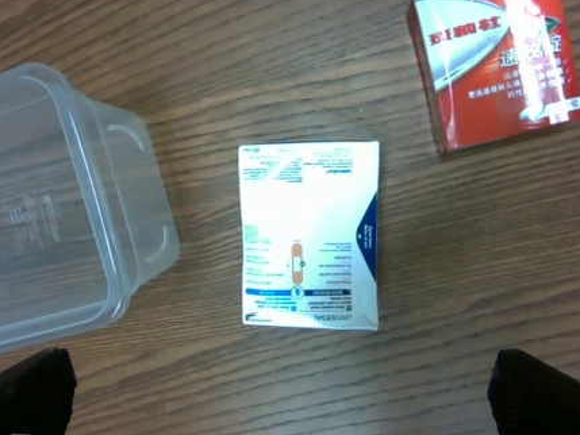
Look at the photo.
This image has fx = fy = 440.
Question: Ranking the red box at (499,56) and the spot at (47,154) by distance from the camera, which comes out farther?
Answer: the spot at (47,154)

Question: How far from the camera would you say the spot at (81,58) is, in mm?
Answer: roughly 303 mm

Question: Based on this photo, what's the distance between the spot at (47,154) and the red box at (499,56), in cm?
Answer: roughly 30.2 cm

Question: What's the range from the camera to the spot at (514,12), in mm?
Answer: roughly 229 mm

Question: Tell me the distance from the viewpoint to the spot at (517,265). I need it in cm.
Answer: roughly 27.1 cm

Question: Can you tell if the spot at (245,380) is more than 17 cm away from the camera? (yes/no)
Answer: yes

